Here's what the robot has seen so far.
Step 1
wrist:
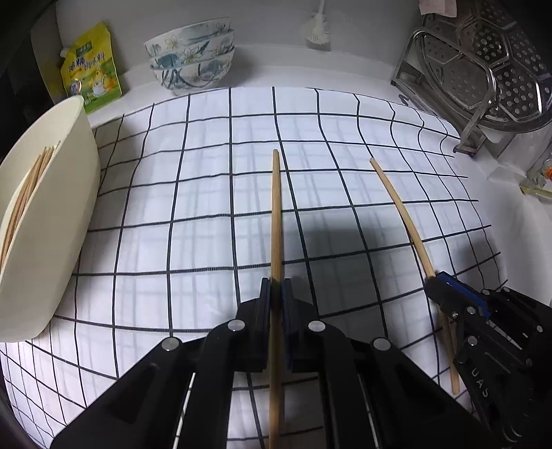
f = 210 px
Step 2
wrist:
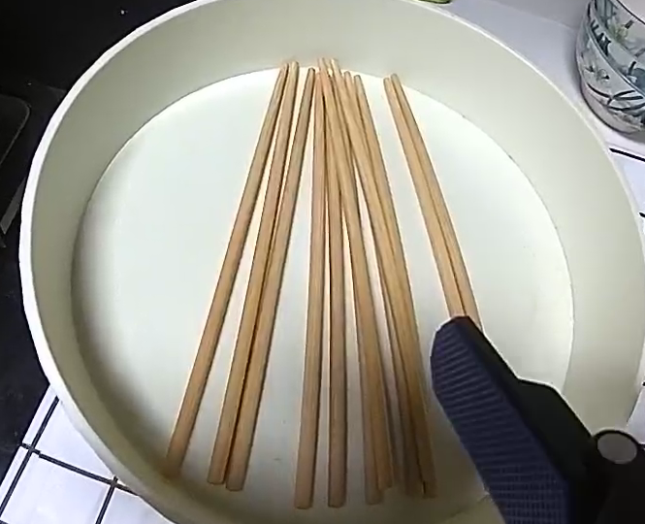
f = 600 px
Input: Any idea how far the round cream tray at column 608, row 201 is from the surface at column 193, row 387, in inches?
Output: 8.9
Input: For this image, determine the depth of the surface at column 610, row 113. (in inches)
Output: 15.7
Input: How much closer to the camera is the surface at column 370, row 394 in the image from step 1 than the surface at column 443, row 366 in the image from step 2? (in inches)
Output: 2.5
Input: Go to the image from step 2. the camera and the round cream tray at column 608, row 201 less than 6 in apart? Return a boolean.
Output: false
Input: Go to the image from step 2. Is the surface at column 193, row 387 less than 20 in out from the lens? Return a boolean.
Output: true
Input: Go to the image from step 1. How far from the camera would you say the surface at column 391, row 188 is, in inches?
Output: 6.8
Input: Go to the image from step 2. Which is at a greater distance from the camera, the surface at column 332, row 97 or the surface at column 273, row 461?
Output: surface at column 332, row 97
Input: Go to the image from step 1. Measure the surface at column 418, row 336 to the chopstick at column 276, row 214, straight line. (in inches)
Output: 5.6
